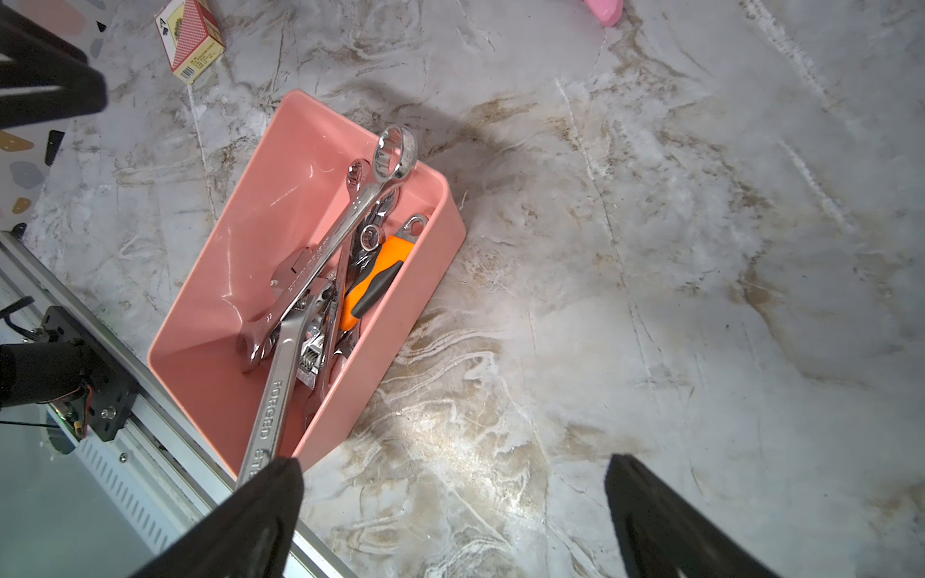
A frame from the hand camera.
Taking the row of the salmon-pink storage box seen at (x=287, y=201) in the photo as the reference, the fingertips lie below it.
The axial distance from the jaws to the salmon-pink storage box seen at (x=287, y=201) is 21.8 cm.
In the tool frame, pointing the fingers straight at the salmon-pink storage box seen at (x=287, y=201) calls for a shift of 14.8 cm to the left and 2.5 cm up.
